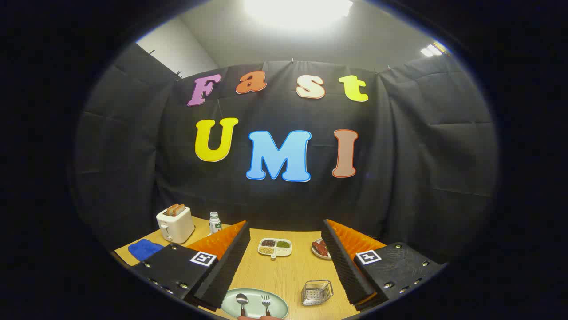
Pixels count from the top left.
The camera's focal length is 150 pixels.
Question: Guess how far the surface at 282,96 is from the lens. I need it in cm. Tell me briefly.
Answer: About 74.1 cm from the camera.

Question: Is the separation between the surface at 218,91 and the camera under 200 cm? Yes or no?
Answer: Yes

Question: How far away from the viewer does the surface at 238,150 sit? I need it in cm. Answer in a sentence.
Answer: I'd say 76.0 cm.

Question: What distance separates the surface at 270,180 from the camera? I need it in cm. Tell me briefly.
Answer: Around 75.7 cm.

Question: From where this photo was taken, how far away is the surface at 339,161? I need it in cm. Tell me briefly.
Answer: Maybe 73.6 cm.

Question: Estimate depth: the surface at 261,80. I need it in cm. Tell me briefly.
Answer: 74.4 cm.

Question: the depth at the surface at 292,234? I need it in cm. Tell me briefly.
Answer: Estimated at 75.5 cm.

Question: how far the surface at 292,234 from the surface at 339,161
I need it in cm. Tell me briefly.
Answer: Estimated: 53.9 cm.

